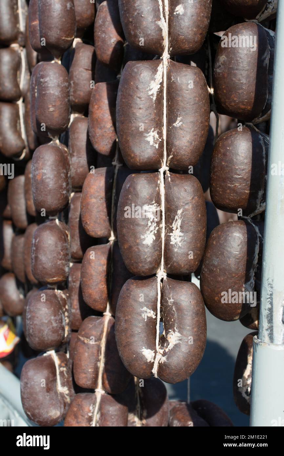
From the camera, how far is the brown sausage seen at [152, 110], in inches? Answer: Somewhere near 26.6 inches.
